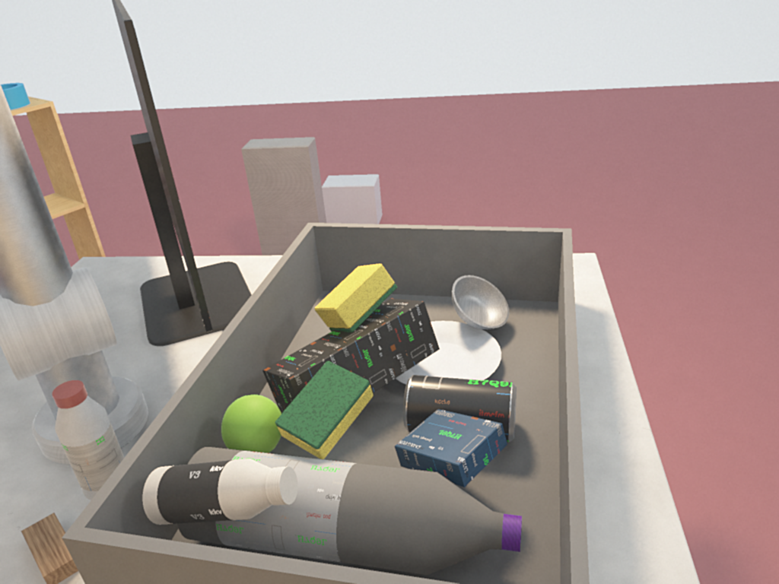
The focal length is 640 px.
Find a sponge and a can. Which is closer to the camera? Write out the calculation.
Sponge: at (356, 298), depth ≈ 76.8 cm
Can: at (460, 400), depth ≈ 69.4 cm
Comparison: 69.4 < 76.8
Answer: can
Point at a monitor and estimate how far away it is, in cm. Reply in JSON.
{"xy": [215, 278], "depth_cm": 109.9}
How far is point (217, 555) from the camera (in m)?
0.476
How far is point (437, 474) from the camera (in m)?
0.579
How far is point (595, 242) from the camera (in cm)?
257.6
